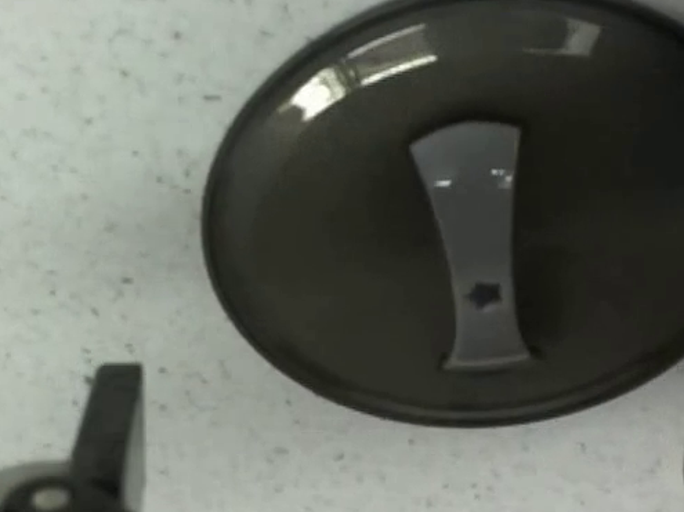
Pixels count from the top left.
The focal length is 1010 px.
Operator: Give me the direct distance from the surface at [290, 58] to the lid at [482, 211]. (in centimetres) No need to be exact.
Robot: 5 centimetres
